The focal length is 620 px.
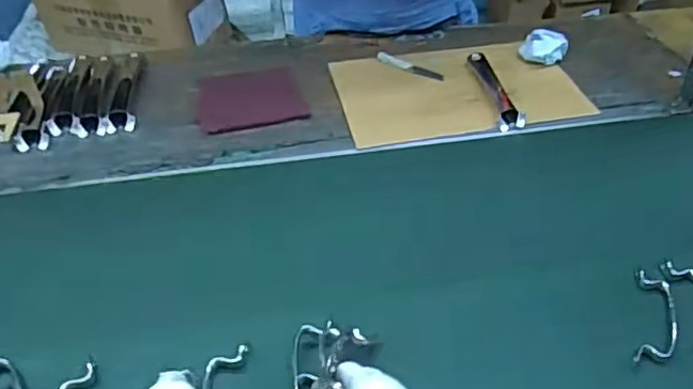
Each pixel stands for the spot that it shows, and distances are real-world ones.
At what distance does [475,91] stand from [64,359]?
2.158ft

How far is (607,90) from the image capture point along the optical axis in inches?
37.44

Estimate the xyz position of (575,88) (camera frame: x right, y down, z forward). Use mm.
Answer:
(353, -164, 928)

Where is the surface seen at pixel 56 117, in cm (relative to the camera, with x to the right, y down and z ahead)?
(-39.5, -10.6, 91.9)

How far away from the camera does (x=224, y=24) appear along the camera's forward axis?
1273mm

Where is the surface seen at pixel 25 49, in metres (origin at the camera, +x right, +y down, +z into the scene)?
(-0.618, -0.281, 1.310)

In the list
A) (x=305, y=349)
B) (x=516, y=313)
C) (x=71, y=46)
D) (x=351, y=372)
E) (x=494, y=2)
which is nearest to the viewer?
(x=351, y=372)

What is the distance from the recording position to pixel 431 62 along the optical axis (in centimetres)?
101.8

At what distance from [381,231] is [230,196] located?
23.9 centimetres

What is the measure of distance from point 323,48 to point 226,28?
30.5 centimetres

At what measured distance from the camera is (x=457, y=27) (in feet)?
3.730

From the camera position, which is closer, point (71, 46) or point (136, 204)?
point (136, 204)

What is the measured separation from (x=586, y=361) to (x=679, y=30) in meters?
0.690

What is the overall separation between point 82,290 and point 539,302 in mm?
641

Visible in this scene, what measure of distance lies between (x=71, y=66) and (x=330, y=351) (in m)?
0.730

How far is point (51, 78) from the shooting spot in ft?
3.304

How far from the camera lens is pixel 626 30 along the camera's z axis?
1.082 metres

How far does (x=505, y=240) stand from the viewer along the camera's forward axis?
2.935ft

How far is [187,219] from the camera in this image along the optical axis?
38.55 inches

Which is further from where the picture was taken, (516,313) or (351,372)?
(516,313)

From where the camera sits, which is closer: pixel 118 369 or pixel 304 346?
pixel 304 346

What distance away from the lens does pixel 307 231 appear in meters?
1.008

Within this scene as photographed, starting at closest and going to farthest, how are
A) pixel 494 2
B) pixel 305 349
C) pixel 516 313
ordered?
1. pixel 305 349
2. pixel 516 313
3. pixel 494 2
